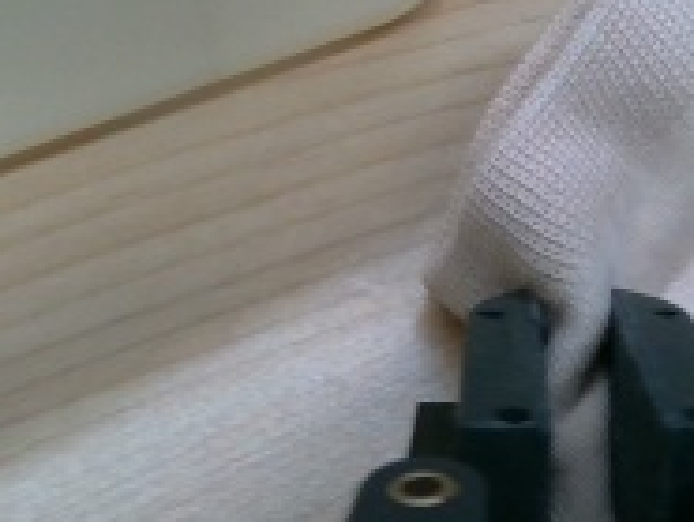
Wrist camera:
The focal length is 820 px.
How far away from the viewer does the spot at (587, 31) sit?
That's 8.9 centimeters.

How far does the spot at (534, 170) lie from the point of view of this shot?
The depth is 8.8 centimeters.

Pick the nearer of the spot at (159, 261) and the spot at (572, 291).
That's the spot at (572, 291).

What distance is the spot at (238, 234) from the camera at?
About 12.7 centimeters from the camera.

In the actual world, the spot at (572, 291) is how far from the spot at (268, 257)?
The distance is about 5.2 centimeters.

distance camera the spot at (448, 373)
Around 11.4 centimeters.

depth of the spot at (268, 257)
That's 12.5 centimeters.

